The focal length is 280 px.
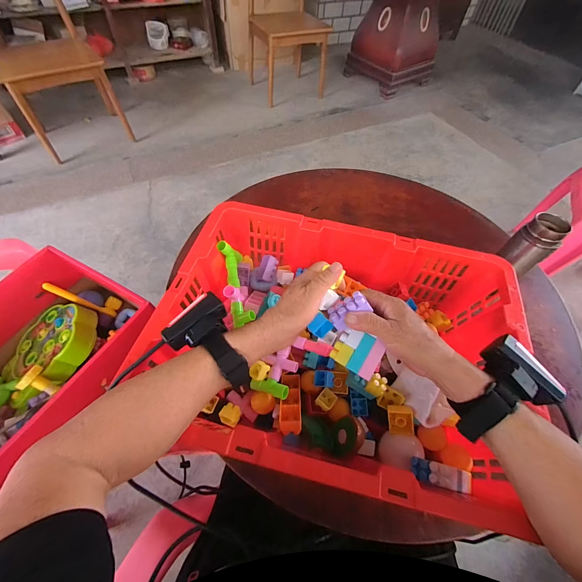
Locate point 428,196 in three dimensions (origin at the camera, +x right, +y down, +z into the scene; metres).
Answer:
(0.368, -0.252, 0.749)

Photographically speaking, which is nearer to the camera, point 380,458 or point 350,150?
point 380,458

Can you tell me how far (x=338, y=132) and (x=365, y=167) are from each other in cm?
34.7

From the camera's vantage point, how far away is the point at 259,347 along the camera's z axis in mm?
300

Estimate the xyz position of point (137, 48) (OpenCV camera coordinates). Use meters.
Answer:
(-1.012, -1.603, 1.851)

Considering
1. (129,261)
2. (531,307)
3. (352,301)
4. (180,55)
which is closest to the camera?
(352,301)

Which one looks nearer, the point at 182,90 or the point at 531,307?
the point at 531,307

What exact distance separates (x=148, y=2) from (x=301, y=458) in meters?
2.57

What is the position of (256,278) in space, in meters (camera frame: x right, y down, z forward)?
(-0.064, -0.024, 0.518)

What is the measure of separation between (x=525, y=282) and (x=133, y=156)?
182.8 centimetres

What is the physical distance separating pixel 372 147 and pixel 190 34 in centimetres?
148.5

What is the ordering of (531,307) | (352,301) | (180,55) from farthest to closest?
1. (180,55)
2. (531,307)
3. (352,301)

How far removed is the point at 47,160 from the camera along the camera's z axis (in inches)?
58.96

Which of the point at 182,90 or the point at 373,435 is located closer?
the point at 373,435

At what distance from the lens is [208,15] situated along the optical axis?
1.83 meters

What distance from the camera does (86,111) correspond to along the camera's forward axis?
1926mm

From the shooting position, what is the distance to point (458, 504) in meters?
0.27

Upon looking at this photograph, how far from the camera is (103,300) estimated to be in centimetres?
65.5

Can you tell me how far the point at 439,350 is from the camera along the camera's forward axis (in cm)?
28.8

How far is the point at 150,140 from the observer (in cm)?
161.6

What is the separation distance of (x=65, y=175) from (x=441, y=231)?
1.76 metres

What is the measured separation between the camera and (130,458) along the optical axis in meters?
0.23

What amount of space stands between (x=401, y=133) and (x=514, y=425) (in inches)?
77.54
